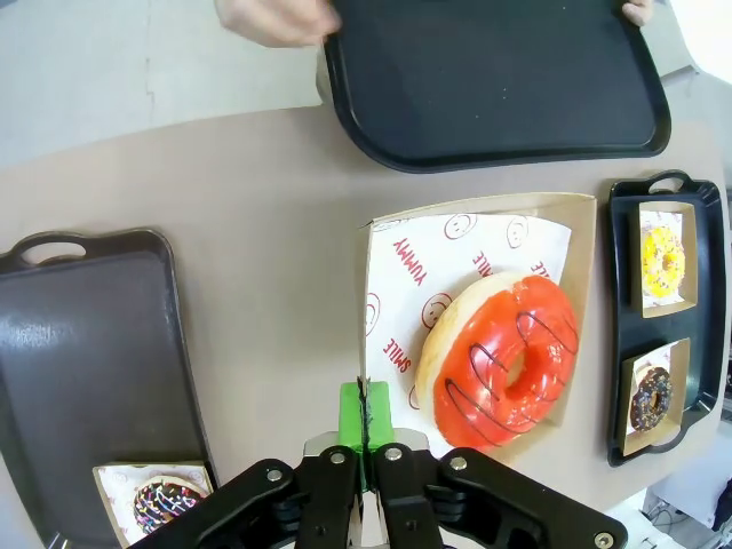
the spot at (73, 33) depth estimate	0.975 meters.
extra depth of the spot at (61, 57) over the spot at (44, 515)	0.625 meters.
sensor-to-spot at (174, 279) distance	0.355 meters.
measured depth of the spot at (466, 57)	0.278 meters.
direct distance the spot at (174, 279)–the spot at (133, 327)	0.073 meters.
